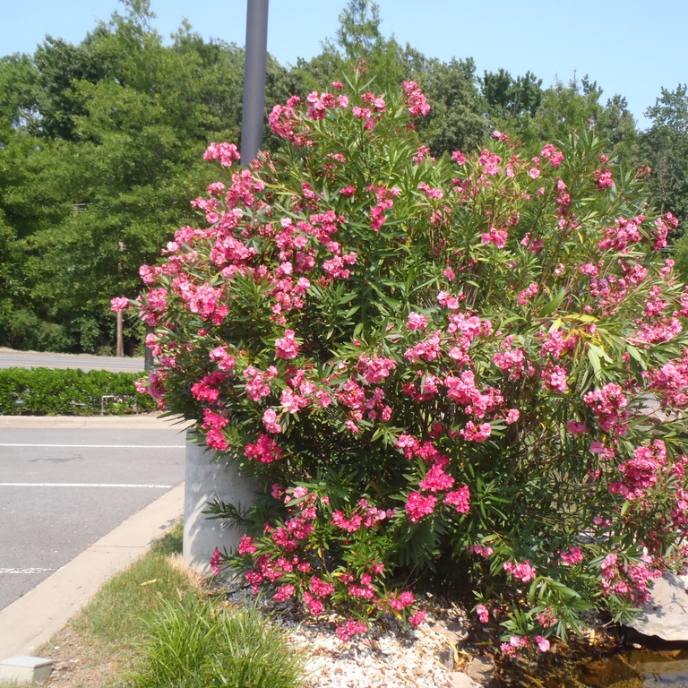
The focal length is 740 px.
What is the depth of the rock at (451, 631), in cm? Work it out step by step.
Edges: (437, 621), (463, 640)
Actual size ≈ 15.5 cm
Size in the image = √((463 - 437)² + (640 - 621)²) = 32 px
Depth = focal length × actual size / size in the image = 740 × 15.5 / 32 = 358.4 cm
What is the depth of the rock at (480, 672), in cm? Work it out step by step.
Edges: (467, 664), (492, 677)
Actual size ≈ 13.5 cm
Size in the image = √((492 - 467)² + (677 - 664)²) = 28 px
Depth = focal length × actual size / size in the image = 740 × 13.5 / 28 = 356.8 cm
